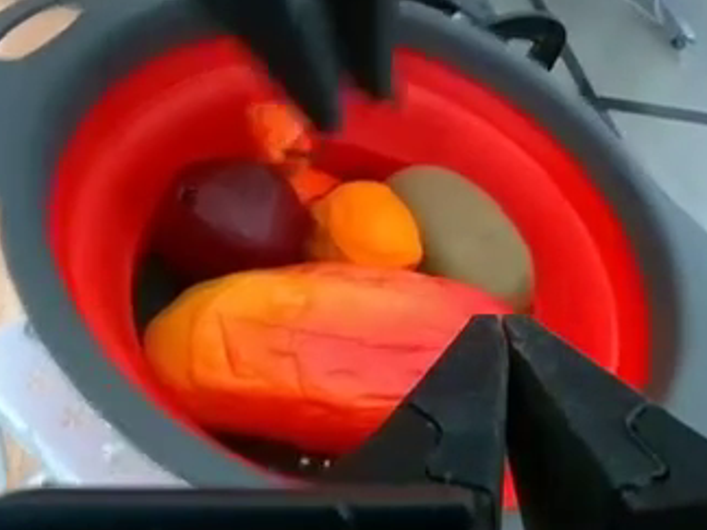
From the lens, the dark red ball near [241, 219] is about 0.221 metres away.
The camera sees the red bowl near [361, 262] at a depth of 0.224 metres.
Measured from the camera, the spot at [228, 125] is 0.249 metres away.
Of the pair the spot at [208, 94] and the spot at [422, 341], the one farther out is the spot at [208, 94].
Measured from the camera, the spot at [638, 256] is 0.232 metres away.
Taking depth into account, the dark red ball near [241, 219] and the spot at [116, 112] are 0.048 metres apart.
